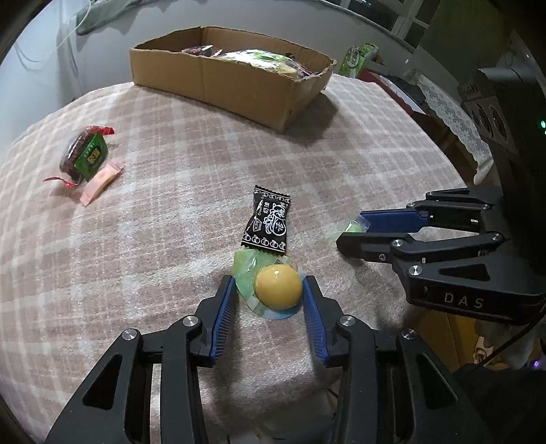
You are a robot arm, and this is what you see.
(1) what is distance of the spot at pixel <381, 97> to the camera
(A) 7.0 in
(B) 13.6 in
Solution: (B)
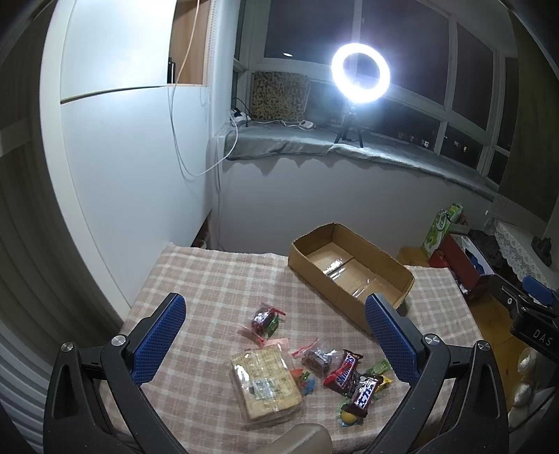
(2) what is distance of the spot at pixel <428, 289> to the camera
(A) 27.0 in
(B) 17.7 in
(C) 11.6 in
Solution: (B)
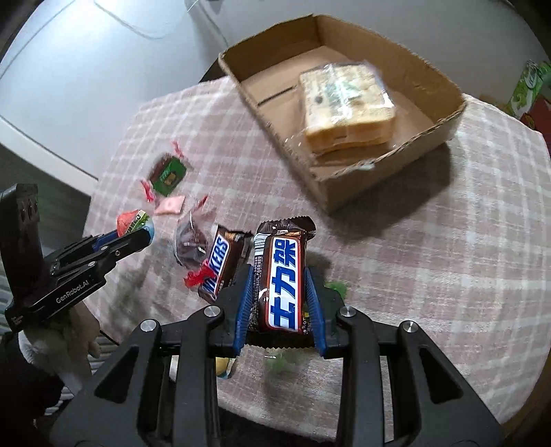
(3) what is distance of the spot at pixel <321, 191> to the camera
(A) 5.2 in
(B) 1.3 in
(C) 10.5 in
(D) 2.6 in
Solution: (A)
